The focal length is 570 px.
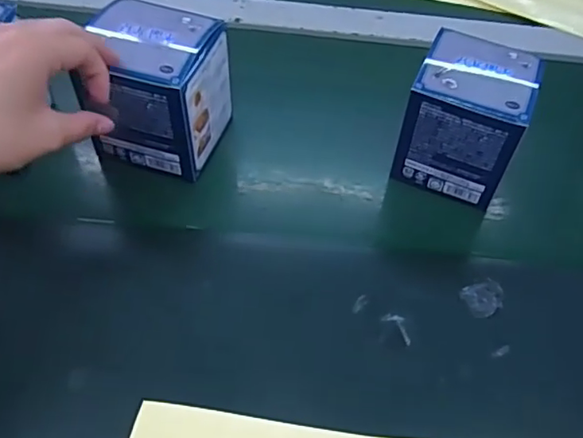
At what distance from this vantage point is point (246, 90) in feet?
1.888

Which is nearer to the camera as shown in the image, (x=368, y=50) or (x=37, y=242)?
(x=37, y=242)

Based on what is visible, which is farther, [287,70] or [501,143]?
[287,70]

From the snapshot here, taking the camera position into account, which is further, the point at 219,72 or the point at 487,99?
the point at 219,72

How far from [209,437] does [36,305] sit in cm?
22.5

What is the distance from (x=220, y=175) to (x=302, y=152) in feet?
0.414

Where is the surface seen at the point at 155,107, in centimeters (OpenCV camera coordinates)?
(-8.9, -7.4, 38.5)

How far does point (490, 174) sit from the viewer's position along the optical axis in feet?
1.328

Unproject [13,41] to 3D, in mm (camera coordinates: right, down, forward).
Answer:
(-134, -87, 286)

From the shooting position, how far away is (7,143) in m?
0.296

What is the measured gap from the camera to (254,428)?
0.328 metres

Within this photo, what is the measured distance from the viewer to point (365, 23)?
22.33 inches

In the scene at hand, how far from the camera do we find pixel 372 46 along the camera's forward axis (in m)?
0.545

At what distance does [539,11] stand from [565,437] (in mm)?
428

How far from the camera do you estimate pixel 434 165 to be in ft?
1.376

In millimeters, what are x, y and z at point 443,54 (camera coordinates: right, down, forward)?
(108, -116, 392)

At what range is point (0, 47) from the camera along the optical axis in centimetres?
28.3

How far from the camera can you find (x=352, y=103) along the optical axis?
564mm

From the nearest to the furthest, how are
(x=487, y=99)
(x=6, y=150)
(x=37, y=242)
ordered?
1. (x=6, y=150)
2. (x=487, y=99)
3. (x=37, y=242)

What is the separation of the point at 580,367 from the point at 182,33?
17.57 inches

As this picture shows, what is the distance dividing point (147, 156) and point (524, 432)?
17.36 inches

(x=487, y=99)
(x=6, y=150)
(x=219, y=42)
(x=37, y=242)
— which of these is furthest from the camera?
(x=37, y=242)
